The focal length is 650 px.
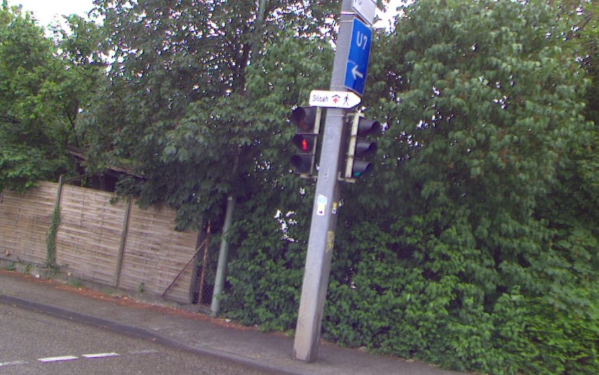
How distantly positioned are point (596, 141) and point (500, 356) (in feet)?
15.1

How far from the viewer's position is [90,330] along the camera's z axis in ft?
29.8

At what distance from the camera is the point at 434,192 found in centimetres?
867

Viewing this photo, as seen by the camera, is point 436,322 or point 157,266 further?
point 157,266

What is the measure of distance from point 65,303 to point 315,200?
4.69 metres

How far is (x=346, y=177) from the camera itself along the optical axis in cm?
953

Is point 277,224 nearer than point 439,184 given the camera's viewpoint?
No

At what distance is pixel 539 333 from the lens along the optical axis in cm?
925

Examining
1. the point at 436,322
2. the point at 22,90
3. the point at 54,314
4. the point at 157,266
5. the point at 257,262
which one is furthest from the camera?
the point at 22,90

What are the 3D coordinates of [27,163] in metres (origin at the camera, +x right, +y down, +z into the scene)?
(-5.86, -0.48, 13.97)

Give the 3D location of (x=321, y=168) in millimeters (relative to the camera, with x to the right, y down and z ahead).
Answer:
(397, -298, 11548)

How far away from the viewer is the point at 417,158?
10.9 meters

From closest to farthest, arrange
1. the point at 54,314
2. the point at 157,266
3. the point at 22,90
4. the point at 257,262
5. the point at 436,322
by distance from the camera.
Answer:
the point at 436,322
the point at 54,314
the point at 257,262
the point at 157,266
the point at 22,90

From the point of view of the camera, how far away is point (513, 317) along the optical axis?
30.3 ft

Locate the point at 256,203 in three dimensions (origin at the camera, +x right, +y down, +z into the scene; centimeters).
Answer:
(-72, 27, 1104)

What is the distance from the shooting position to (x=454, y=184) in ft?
32.1

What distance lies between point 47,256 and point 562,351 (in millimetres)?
10034

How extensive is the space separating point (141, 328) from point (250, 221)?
2.70m

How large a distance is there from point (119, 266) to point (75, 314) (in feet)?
9.07

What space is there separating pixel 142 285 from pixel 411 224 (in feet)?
18.0

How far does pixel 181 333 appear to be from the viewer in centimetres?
955

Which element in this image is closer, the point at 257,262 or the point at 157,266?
the point at 257,262

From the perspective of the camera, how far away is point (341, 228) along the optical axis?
33.4 ft
